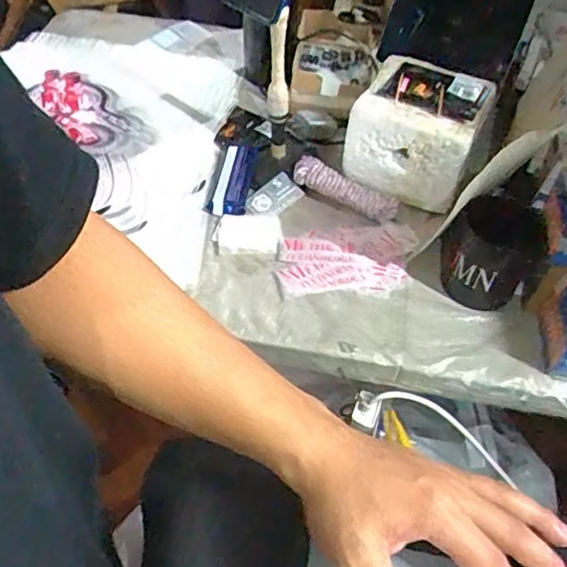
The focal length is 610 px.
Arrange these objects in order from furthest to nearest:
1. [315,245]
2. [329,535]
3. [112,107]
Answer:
1. [112,107]
2. [315,245]
3. [329,535]

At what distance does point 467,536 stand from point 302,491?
0.093m

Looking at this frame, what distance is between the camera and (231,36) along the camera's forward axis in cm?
98.5

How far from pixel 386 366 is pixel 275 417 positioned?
11.07 inches

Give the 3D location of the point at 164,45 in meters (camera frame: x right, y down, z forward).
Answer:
(-0.196, -0.394, 1.004)

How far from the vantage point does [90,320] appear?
1.090 ft

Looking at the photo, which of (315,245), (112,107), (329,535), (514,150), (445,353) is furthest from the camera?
(112,107)

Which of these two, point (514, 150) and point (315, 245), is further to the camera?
point (315, 245)

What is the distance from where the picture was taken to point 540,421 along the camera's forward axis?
30.35 inches

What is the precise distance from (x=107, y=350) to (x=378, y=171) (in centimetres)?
49.4

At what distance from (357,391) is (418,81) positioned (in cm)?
36.1

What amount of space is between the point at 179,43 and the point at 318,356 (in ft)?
2.081

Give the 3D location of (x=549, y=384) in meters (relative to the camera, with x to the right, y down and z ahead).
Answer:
(0.263, 0.100, 0.599)

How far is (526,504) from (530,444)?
45.2 centimetres

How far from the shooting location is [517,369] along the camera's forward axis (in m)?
0.609

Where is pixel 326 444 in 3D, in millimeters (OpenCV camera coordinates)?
(25, 94, 352)

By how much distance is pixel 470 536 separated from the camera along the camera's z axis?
33.2 centimetres

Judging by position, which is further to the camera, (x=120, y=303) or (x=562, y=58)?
(x=562, y=58)

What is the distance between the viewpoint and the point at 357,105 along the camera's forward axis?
711mm

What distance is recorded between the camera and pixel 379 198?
73.7cm

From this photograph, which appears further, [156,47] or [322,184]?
[156,47]

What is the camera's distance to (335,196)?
2.456 feet

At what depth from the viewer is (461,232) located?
0.658 metres
